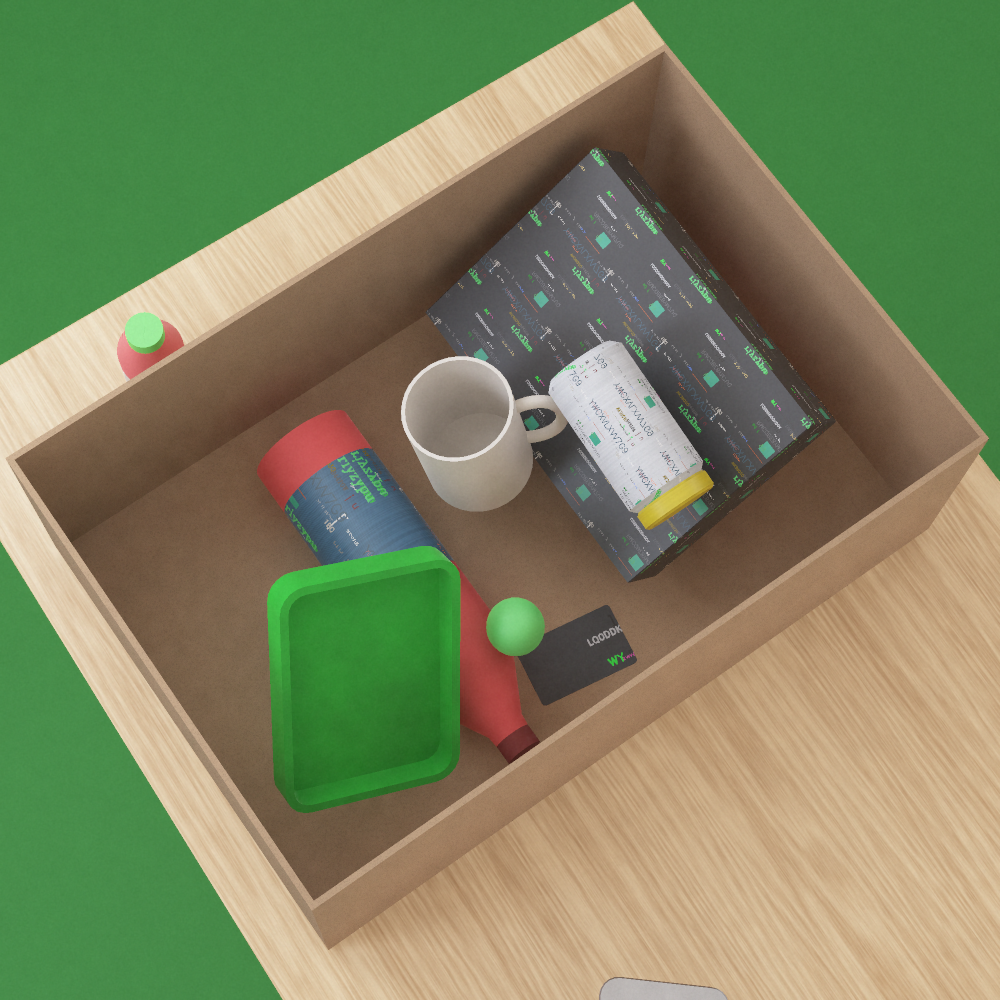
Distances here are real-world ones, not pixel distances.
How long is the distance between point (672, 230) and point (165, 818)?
1245mm

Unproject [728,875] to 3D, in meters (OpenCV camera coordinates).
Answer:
(0.180, 0.296, 1.760)

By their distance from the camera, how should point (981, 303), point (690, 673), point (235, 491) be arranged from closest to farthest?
point (690, 673) → point (235, 491) → point (981, 303)

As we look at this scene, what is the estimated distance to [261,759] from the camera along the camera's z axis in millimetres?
1778

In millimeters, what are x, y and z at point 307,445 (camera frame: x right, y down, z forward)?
(-153, -43, 1769)

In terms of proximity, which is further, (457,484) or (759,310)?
(759,310)

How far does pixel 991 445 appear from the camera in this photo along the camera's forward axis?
2875 millimetres

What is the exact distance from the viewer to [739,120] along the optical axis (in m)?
3.015

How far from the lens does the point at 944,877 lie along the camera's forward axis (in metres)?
1.763

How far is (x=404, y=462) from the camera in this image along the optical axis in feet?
6.099

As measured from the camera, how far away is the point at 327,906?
1553mm

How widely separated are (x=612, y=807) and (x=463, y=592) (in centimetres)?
21.1

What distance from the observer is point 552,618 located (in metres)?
1.819

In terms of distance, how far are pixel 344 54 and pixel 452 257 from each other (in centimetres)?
128.4

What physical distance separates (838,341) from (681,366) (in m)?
0.139

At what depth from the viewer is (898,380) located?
171.6 cm

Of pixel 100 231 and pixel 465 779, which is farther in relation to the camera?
pixel 100 231
